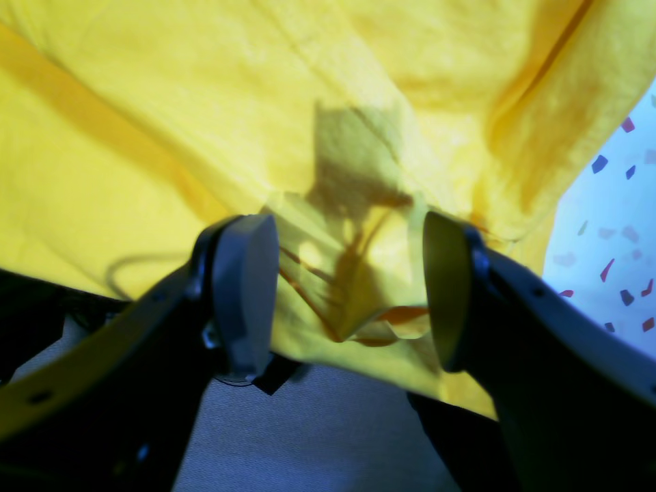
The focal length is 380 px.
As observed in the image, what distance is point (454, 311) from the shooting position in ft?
0.290

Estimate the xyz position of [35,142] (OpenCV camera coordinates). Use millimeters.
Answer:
(-129, -46, 170)

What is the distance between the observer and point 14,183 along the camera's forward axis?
0.172 metres

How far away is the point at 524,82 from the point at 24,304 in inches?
15.95

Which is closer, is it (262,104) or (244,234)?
(244,234)

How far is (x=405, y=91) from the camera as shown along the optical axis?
173 mm

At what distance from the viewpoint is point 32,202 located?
174 mm

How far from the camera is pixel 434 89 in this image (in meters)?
0.172

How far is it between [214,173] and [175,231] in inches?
1.44

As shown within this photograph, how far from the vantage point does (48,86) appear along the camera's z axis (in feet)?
0.539

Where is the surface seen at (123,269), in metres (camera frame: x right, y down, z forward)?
(-0.094, 0.011, 0.177)

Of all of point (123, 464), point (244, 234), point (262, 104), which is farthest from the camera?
point (262, 104)

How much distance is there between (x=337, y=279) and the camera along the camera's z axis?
177mm

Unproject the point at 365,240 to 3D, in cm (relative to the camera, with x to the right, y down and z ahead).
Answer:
(1.8, -0.3, 17.5)

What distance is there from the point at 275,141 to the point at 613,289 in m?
0.201

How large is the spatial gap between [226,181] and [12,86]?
0.099 m

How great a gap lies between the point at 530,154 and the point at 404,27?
0.083m

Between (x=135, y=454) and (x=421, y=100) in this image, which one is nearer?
(x=135, y=454)

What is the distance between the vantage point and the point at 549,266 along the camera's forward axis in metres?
0.200

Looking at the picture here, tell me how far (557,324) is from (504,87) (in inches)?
5.79

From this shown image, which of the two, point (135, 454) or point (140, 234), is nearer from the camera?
point (135, 454)

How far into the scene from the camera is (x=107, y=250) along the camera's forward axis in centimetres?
17.7

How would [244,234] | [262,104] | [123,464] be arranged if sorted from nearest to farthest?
[123,464] → [244,234] → [262,104]
